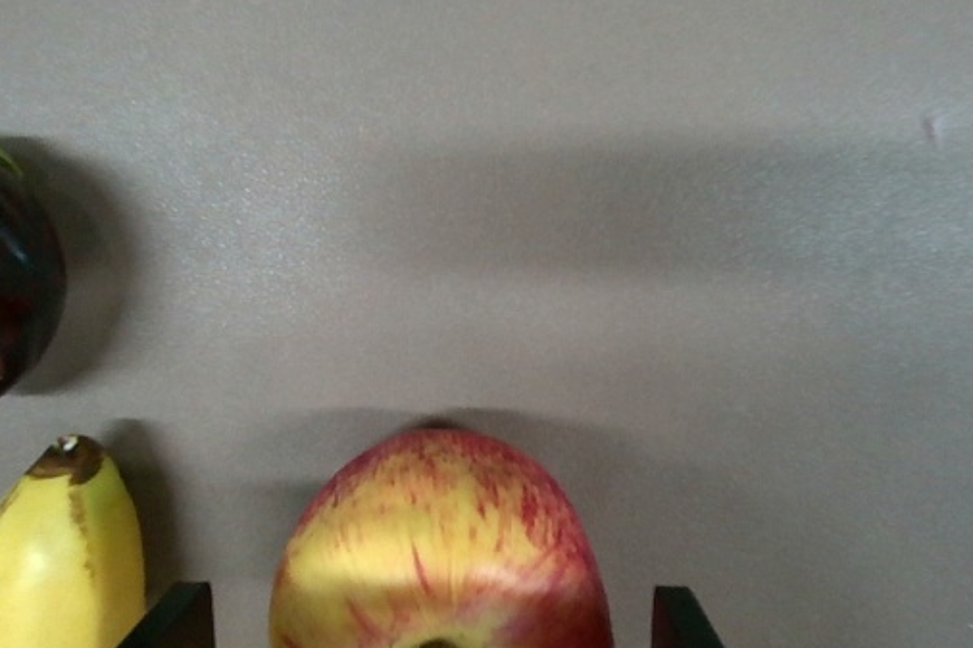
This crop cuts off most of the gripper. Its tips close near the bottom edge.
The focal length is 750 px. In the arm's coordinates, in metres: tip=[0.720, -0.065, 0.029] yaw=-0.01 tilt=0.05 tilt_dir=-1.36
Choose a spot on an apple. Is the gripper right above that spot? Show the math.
Apple: at (439, 631)
Where the gripper would land: (432, 626)
Gap right in the picture ≈ 0.003 m
Gap up in the picture ≈ 0.015 m
Picture right, in the arm's axes = (cos(yaw), sin(yaw)) = (cos(-0.01), sin(-0.01)) = (1.000, -0.010)
Picture up, in the arm's axes = (-sin(yaw), cos(yaw)) = (0.010, 1.000)
Move = gap right × picture right + gap up × picture up = 0.003 × (1.000, -0.010) + 0.015 × (0.010, 1.000) = (0.003, 0.015) m
New position = tip + move = (0.720, -0.065) + (0.003, 0.015) = (0.723, -0.050) m
Length of the move = √(0.003² + 0.015²) = 0.015 m
Lined up (within 0.02 m)? 0.015 < 0.02, so yes
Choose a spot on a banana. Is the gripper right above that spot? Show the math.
Banana: at (52, 593)
Where the gripper would land: (432, 626)
Gap right in the picture ≈ -0.084 m
Gap up in the picture ≈ 0.008 m
Picture right, in the arm's axes = (cos(yaw), sin(yaw)) = (cos(-0.01), sin(-0.01)) = (1.000, -0.010)
Picture up, in the arm's axes = (-sin(yaw), cos(yaw)) = (0.010, 1.000)
Move = gap right × picture right + gap up × picture up = -0.084 × (1.000, -0.010) + 0.008 × (0.010, 1.000) = (-0.084, 0.009) m
New position = tip + move = (0.720, -0.065) + (-0.084, 0.009) = (0.636, -0.056) m
Length of the move = √((-0.084)² + 0.009²) = 0.084 m
Lined up (within 0.02 m)? 0.084 ≥ 0.02, so no
